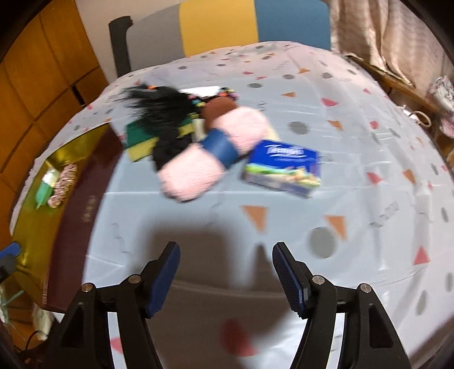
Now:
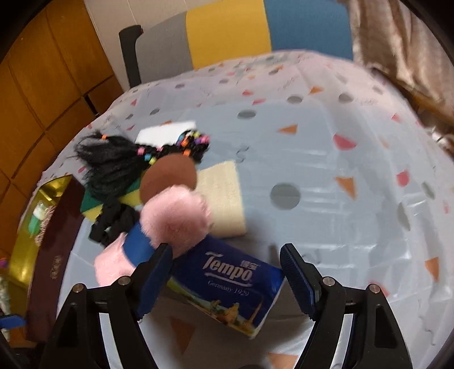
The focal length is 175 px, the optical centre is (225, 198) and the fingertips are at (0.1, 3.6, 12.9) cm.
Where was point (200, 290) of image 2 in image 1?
[273, 163]
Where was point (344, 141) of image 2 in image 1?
[329, 101]
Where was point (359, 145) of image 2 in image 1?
[341, 104]
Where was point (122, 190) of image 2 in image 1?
[174, 125]
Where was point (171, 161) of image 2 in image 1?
[222, 100]
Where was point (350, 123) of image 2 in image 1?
[332, 91]
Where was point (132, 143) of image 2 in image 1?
[181, 91]
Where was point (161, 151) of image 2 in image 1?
[205, 99]
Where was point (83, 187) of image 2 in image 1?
[118, 135]
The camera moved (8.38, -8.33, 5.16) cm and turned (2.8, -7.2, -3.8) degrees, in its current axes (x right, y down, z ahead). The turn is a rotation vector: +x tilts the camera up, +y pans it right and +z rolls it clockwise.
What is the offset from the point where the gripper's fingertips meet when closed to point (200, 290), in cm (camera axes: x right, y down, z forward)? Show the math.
In image 1: (273, 163)
Lens distortion: too large to triangulate
Depth by eye ≈ 10.6 cm
Right of the camera ≈ -1.7 cm
Down from the camera ≈ 6.2 cm
Offset = (right, down, depth) - fingertips = (-1.7, 6.2, 10.6) - (0.1, 3.6, 12.9) = (-1.8, 2.6, -2.3) cm
Would the fingertips close on that exact spot? no
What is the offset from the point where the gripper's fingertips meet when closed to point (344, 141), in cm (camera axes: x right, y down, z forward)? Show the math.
In image 1: (329, 101)
Lens distortion: too large to triangulate
Depth by eye ≈ 18.3 cm
Right of the camera ≈ 15.7 cm
Down from the camera ≈ -7.5 cm
Offset = (right, down, depth) - fingertips = (15.7, -7.5, 18.3) - (0.1, 3.6, 12.9) = (15.6, -11.1, 5.4) cm
Would the fingertips close on that exact spot? no
